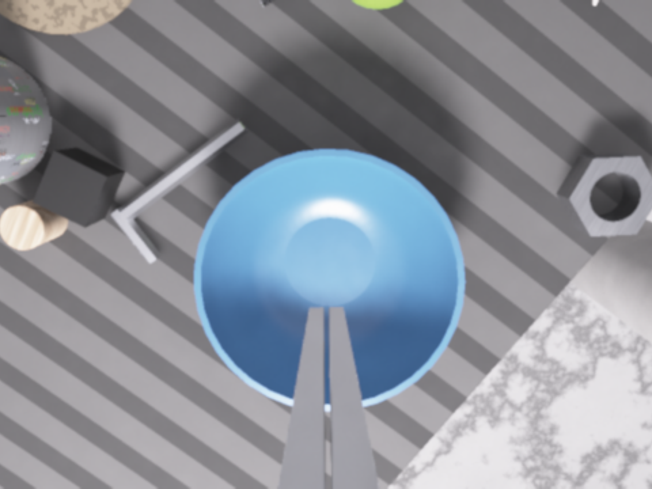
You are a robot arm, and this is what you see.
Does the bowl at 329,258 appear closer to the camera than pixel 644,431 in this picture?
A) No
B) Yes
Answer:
B)
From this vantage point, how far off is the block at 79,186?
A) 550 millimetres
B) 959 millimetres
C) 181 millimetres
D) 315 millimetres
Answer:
D)
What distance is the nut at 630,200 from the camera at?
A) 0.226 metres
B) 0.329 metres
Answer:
B)
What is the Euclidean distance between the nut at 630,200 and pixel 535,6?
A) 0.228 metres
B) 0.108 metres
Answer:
B)
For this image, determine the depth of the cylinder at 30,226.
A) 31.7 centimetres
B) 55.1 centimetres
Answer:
A)
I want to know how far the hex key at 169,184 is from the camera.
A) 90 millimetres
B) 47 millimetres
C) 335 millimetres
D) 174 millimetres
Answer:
C)
